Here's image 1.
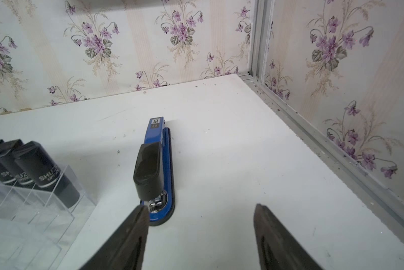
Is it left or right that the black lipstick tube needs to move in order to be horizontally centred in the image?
right

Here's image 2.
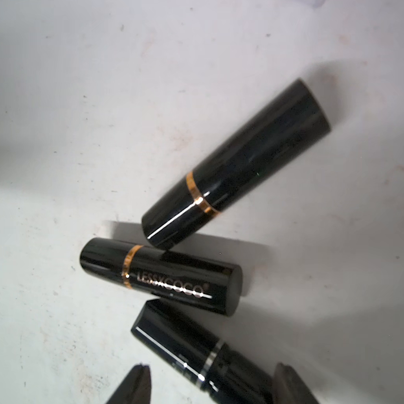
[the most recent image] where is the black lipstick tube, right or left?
right

